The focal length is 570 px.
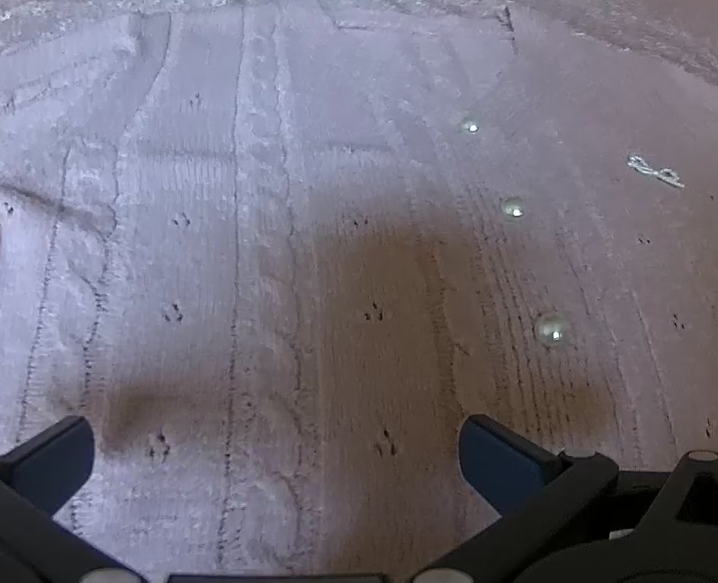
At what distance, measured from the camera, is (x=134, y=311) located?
0.622 feet

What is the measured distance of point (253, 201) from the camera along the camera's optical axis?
232mm

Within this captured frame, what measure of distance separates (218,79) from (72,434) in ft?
0.749

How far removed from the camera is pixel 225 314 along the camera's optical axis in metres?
0.195

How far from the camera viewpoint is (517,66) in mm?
343

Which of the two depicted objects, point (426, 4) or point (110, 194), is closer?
point (110, 194)

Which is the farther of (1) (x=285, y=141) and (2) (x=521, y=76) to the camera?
(2) (x=521, y=76)

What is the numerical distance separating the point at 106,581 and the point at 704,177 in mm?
358

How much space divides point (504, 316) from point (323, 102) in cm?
14.8

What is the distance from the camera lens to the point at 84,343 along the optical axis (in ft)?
0.586

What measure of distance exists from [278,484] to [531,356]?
0.101 metres

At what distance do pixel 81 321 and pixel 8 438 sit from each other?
0.050m

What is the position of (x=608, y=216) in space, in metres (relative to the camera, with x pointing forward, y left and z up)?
(0.260, -0.122, 0.035)

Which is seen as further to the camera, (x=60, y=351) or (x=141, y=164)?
(x=141, y=164)

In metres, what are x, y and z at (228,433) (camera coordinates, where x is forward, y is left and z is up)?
(0.168, 0.039, -0.043)

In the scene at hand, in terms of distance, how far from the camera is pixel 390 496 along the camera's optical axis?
0.535 feet

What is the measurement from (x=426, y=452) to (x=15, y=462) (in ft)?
0.395

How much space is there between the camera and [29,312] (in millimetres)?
181

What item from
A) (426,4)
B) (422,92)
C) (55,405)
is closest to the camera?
(55,405)

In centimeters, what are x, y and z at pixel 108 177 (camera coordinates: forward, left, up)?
(23.1, 10.9, 5.1)

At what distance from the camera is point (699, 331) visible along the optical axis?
0.221 m

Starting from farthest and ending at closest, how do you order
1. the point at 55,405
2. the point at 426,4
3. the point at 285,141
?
the point at 426,4 → the point at 285,141 → the point at 55,405

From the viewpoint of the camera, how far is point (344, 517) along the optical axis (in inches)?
6.17
